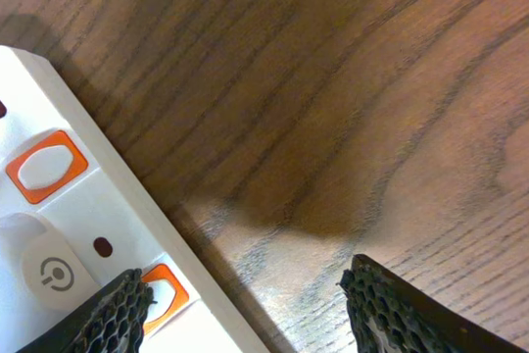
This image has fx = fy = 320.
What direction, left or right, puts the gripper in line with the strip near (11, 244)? left
